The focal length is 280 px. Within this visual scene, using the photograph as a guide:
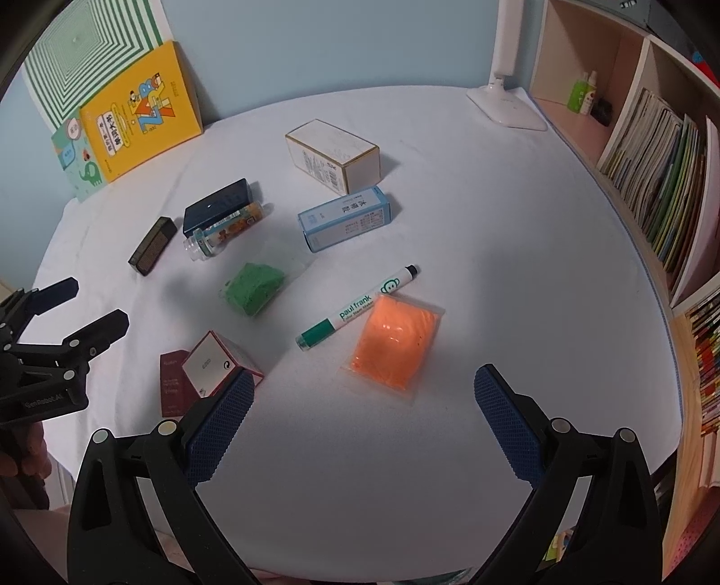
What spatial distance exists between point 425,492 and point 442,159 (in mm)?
338

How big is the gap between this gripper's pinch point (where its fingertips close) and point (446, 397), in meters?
0.088

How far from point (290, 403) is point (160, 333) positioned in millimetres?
164

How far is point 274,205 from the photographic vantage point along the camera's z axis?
0.936 feet

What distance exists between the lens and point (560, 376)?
17.7 cm

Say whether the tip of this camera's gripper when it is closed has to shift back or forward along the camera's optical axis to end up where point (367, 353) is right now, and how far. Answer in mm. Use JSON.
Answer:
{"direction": "forward", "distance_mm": 61}

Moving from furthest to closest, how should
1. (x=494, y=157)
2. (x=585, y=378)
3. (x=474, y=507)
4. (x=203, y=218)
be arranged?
(x=494, y=157)
(x=203, y=218)
(x=585, y=378)
(x=474, y=507)

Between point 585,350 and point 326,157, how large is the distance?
302mm

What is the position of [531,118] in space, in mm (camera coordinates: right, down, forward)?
(284, -297, 335)

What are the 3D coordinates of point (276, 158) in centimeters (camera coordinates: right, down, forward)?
(-11.9, -18.2, 32.9)

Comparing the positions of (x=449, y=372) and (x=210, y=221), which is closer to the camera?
(x=449, y=372)

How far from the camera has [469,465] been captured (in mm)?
158

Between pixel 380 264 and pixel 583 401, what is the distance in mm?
218

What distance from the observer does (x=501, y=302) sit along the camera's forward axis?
0.695 feet

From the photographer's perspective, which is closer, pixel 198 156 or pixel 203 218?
pixel 203 218

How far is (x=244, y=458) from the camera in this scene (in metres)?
0.172

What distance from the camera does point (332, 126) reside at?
270 millimetres

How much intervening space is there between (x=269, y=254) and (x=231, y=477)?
8.08 inches

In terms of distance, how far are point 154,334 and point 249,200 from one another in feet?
0.591

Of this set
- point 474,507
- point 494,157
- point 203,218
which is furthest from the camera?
point 494,157

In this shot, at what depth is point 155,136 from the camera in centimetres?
38.3

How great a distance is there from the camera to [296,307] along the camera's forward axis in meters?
0.227

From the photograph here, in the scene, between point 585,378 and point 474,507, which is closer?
point 474,507

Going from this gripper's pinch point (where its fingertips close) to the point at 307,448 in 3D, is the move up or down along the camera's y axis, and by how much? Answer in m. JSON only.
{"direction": "down", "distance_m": 0.077}

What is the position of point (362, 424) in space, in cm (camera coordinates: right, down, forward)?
(-0.1, 9.3, 18.1)

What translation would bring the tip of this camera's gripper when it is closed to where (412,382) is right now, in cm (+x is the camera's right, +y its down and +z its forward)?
(3.4, 2.8, 6.2)

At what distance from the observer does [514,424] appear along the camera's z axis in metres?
0.072
